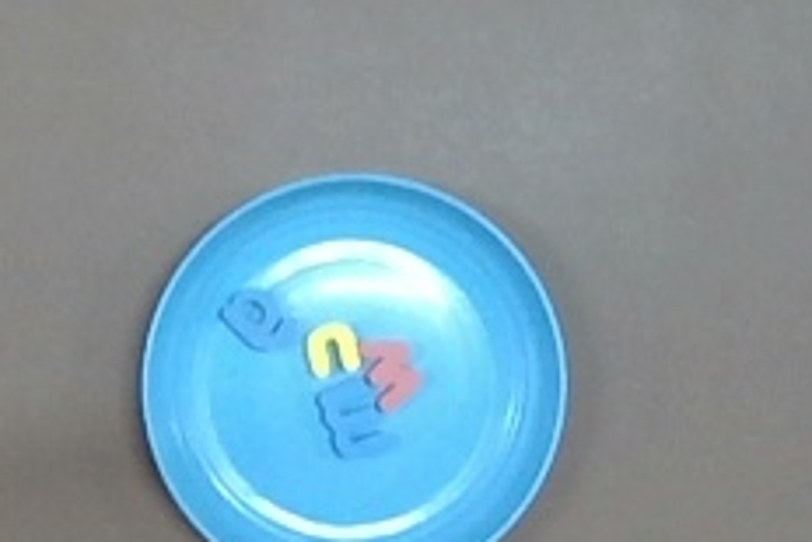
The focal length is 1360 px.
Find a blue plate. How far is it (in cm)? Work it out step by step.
Location: (358, 340)
Edge pixels: (145, 386), (565, 386)
Size in the image = 565 - 145 = 420 px
Actual size ≈ 19.6 cm
Distance = focal length × actual size / size in the image = 1360 × 19.6 / 420 = 63.5 cm
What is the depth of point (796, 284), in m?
0.650
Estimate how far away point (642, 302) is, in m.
0.651
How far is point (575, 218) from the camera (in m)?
0.649
